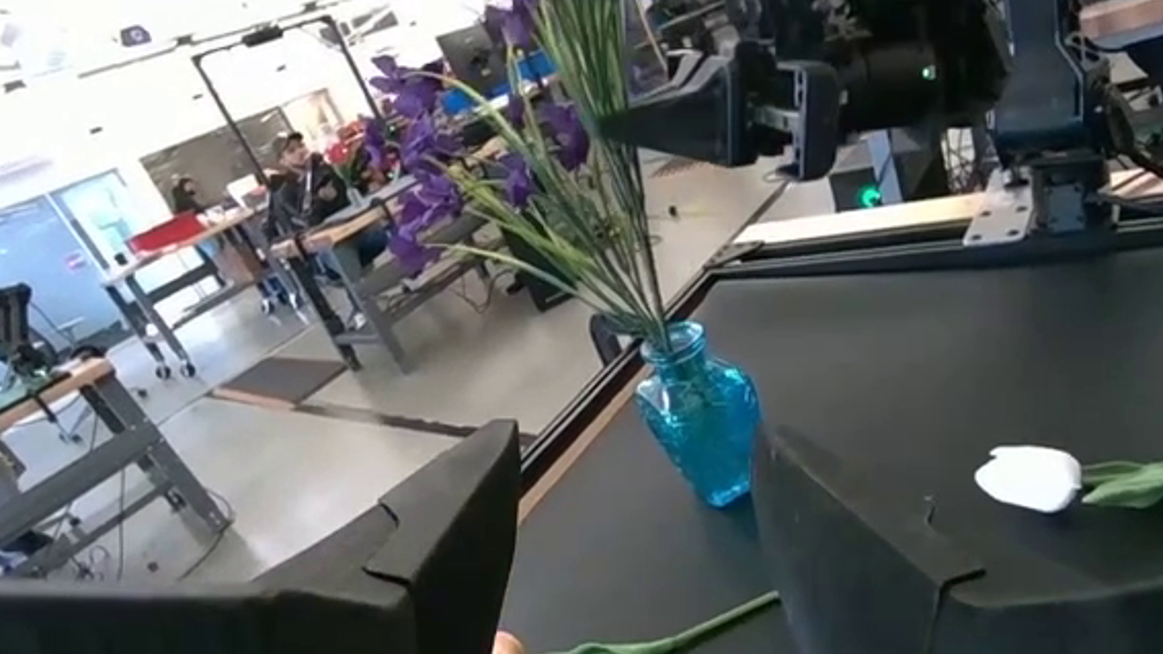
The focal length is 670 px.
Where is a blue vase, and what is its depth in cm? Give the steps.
Pixel: (698, 404)
Edges: (661, 442), (749, 381)
Apparent size = √((749 − 661)² + (442 − 381)²) = 107 px
Physical size ≈ 7.5 cm
Distance from the camera = focal length × physical size ÷ apparent size = 670 × 7.5 ÷ 107 = 47.0 cm
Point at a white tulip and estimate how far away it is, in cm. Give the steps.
Pixel: (1026, 476)
Edges: (1027, 447), (1027, 507)
Apparent size = 507 − 447 = 60 px
Physical size ≈ 3.3 cm
Distance from the camera = focal length × physical size ÷ apparent size = 670 × 3.3 ÷ 60 = 36.9 cm
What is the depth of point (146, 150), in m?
4.55
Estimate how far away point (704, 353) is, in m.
0.47
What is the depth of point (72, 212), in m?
4.42
